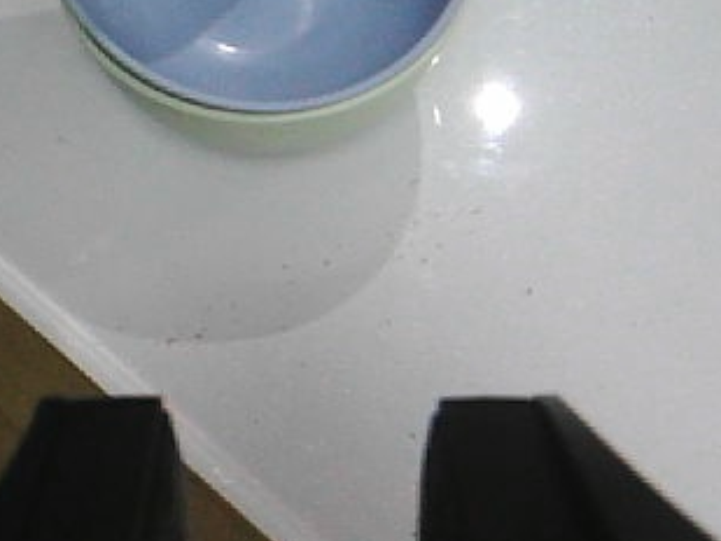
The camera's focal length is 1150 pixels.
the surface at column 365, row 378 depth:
362 mm.
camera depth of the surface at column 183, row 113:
337 mm.
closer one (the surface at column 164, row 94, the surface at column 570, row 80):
The surface at column 164, row 94.
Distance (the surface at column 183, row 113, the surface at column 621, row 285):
152 mm.
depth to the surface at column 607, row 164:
398 mm.
